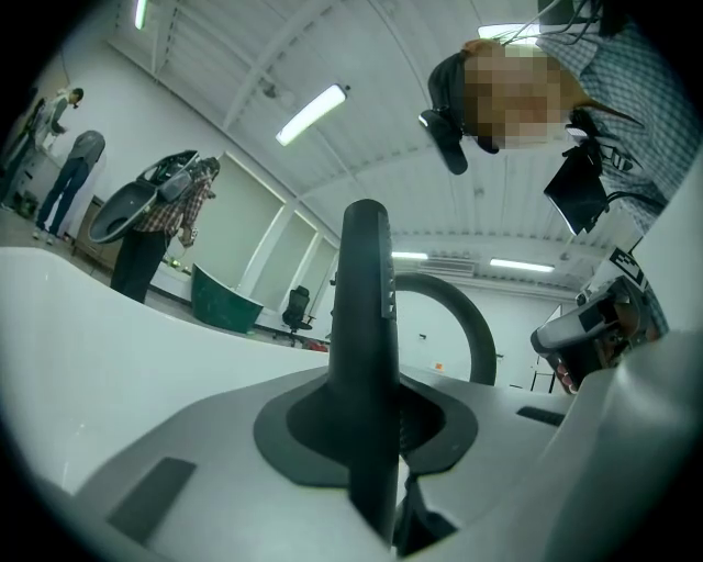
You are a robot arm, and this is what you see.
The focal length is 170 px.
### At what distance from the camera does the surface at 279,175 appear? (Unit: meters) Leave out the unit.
2.614

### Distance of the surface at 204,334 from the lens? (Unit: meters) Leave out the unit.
0.423

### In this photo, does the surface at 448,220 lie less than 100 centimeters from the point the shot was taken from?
no

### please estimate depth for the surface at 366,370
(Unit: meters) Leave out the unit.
0.076

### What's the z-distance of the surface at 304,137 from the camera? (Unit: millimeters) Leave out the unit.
1938

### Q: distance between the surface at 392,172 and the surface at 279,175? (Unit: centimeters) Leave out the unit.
204.7

